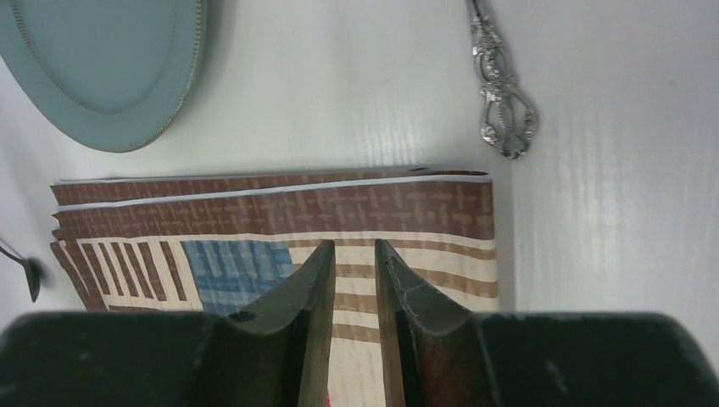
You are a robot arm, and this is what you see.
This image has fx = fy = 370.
<question>The gripper must shift which way to line up with the plate at (x=101, y=55), left or right?</question>
<answer>left</answer>
<question>how far ahead along the gripper direction is the plate at (x=101, y=55)
In inches, please. No need to be exact.</question>
<answer>7 in</answer>
